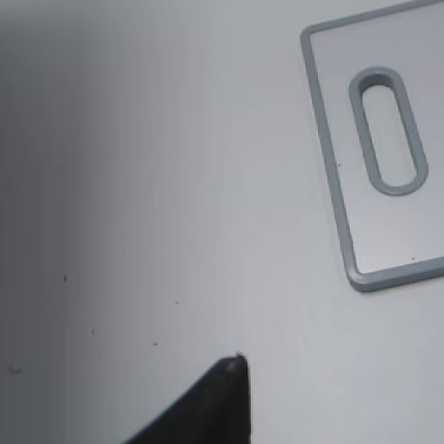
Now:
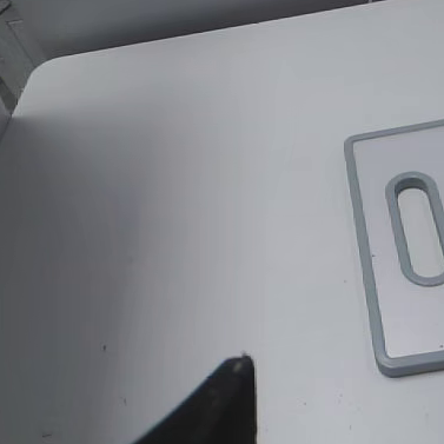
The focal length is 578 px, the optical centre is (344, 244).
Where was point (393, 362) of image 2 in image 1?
[365, 277]
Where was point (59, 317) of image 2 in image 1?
[10, 249]
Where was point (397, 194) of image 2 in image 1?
[361, 93]
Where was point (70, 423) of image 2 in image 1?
[38, 359]
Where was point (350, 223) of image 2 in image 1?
[312, 128]
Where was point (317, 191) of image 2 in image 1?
[274, 93]
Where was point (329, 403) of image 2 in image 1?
[302, 322]
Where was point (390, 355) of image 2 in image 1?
[361, 270]
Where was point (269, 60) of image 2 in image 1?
out of view
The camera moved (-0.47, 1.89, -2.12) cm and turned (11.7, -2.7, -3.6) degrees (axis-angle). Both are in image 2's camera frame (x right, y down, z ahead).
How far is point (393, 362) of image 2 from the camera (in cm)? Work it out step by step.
Match in image 1: (365, 277)
Lens distortion: small
With the camera's turn undone = (365, 277) rotated by (-11.7, 2.7, 3.6) degrees = (388, 401)
Shift in y = 401 - 362 = 39 px
Pixels from centre = 401 - 244 = 157 px
Depth = (focal length * move down - pixels from centre * move ahead) / shift = (578 * 1.89 - 157 * (-2.12)) / 39 = (1092.42 - (-332.84)) / 39 = 1425.26 / 39 = 36.5 cm
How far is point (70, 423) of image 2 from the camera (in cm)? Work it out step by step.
Match in image 1: (38, 359)
Lens distortion: small
With the camera's turn undone = (38, 359) rotated by (-11.7, 2.7, 3.6) degrees = (44, 464)
Shift in y = 464 - 423 = 41 px
Pixels from centre = 464 - 244 = 220 px
Depth = (focal length * move down - pixels from centre * move ahead) / shift = (578 * 1.89 - 220 * (-2.12)) / 41 = (1092.42 - (-466.4)) / 41 = 1558.82 / 41 = 38.0 cm
